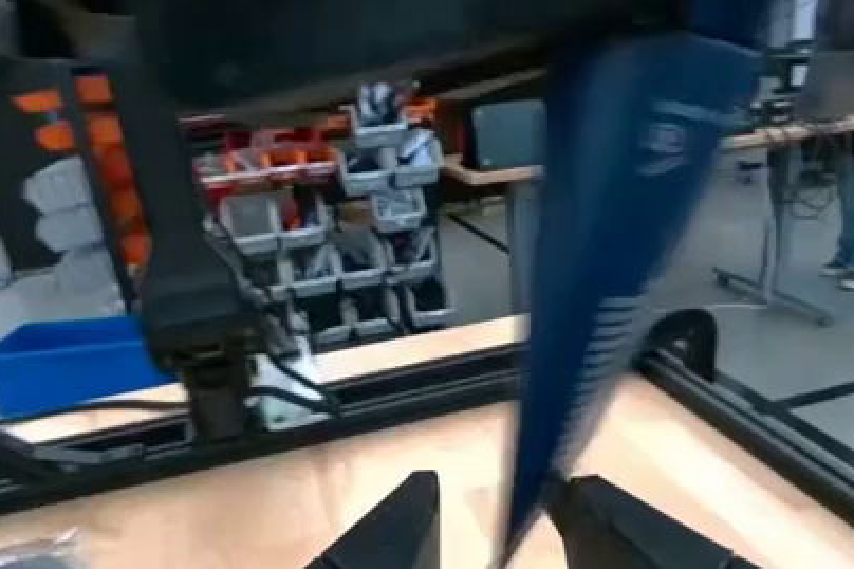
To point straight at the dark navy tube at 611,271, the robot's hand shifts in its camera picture up.
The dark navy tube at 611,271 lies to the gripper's right.
